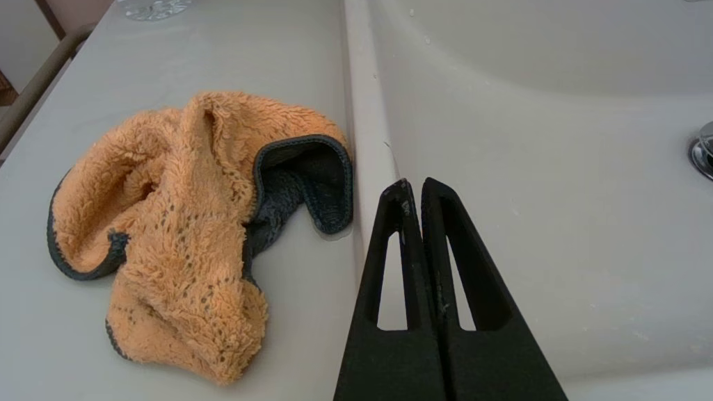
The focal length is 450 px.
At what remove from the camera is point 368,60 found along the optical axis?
0.260 meters

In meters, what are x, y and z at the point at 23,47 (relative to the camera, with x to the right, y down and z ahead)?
(-0.451, -0.207, 0.636)

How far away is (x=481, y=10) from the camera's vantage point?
0.406 meters

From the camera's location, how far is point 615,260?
0.268 metres

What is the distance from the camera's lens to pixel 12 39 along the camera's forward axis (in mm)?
627

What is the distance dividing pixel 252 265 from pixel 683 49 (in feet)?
1.410

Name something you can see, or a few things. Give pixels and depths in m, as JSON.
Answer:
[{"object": "sink basin", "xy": [558, 237], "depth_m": 0.282}, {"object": "cream counter", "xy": [14, 347], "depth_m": 0.208}, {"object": "orange fluffy towel", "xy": [174, 222], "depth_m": 0.185}]

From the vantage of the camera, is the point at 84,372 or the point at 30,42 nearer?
the point at 84,372

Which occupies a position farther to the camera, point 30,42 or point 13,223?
point 30,42

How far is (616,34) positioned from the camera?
0.405 metres

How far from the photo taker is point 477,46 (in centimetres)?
41.8

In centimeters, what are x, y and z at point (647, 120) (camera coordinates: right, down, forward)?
(25.2, -6.9, 38.0)

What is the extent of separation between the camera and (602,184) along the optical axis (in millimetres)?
320

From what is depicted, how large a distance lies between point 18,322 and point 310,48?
0.302m

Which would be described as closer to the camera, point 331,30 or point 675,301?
point 675,301

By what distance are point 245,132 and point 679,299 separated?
258 millimetres

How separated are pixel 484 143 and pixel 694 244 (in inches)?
6.18

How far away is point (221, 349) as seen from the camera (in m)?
0.176
